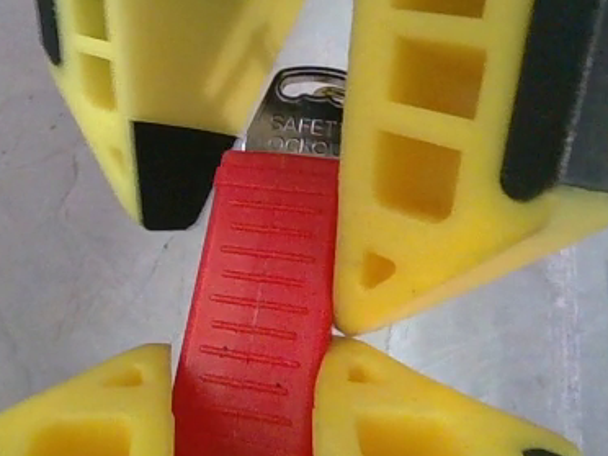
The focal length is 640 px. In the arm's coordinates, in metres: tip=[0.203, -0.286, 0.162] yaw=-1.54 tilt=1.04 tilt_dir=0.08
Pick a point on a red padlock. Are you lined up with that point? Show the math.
Red padlock: at (255, 288)
Where the gripper would land if lowered vertically: (243, 385)
Gap right in the picture ≈ 0.002 m
Gap up in the picture ≈ 0.010 m
Picture right, in the arm's axes = (cos(yaw), sin(yaw)) = (cos(-1.54), sin(-1.54)) = (0.031, -1.000)
Picture up, in the arm's axes = (-sin(yaw), cos(yaw)) = (1.000, 0.031)
Move = gap right × picture right + gap up × picture up = 0.002 × (0.031, -1.000) + 0.010 × (1.000, 0.031) = (0.010, -0.002) m
New position = tip + move = (0.203, -0.286) + (0.010, -0.002) = (0.213, -0.288) m
Length of the move = √(0.010² + (-0.002)²) = 0.010 m
Lined up (within 0.02 m)? 0.010 < 0.02, so yes
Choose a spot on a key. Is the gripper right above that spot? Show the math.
Key: at (306, 116)
Where the gripper would land if lowered vertically: (243, 385)
Gap right in the picture ≈ 0.011 m
Gap up in the picture ≈ 0.041 m
Picture right, in the arm's axes = (cos(yaw), sin(yaw)) = (cos(-1.54), sin(-1.54)) = (0.031, -1.000)
Picture up, in the arm's axes = (-sin(yaw), cos(yaw)) = (1.000, 0.031)
Move = gap right × picture right + gap up × picture up = 0.011 × (0.031, -1.000) + 0.041 × (1.000, 0.031) = (0.041, -0.010) m
New position = tip + move = (0.203, -0.286) + (0.041, -0.010) = (0.244, -0.296) m
Length of the move = √(0.041² + (-0.010)²) = 0.042 m
Lined up (within 0.02 m)? 0.042 ≥ 0.02, so no
